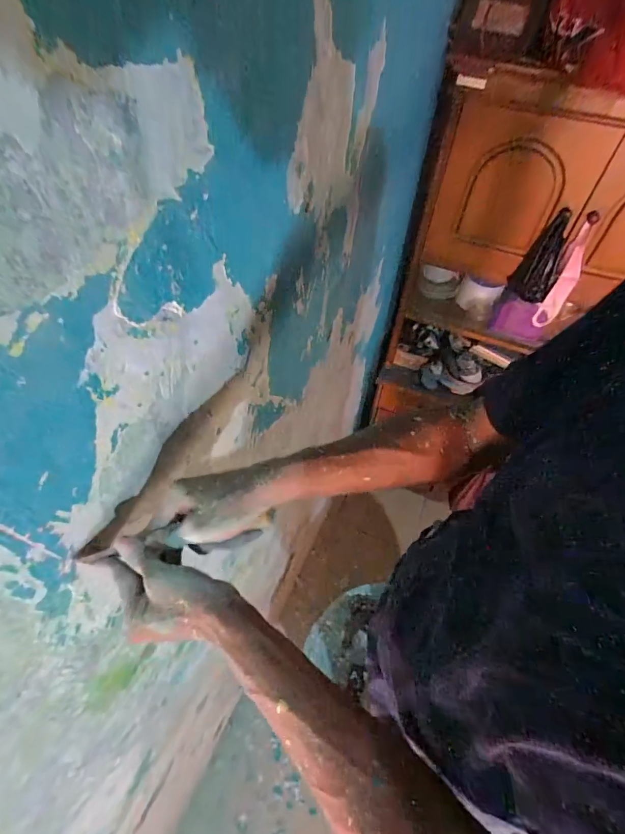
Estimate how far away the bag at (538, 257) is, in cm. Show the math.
Opposite edges: (571, 210), (512, 293)
True span ≈ 29.3 cm
Span in the image = √((571 − 512)² + (293 − 210)²) = 102 px
Focal length ≈ 400 px
Depth = focal length × true span / span in the image = 400 × 29.3 / 102 = 114.9 cm
